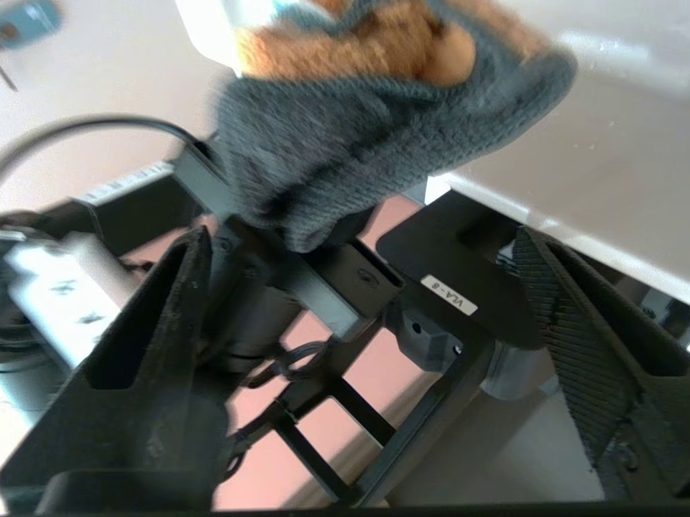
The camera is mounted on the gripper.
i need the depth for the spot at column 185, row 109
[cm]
139.1
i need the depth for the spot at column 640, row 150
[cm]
28.5
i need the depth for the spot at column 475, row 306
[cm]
29.0
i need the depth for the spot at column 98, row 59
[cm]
122.3
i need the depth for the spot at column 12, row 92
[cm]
117.2
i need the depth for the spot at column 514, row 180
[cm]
31.3
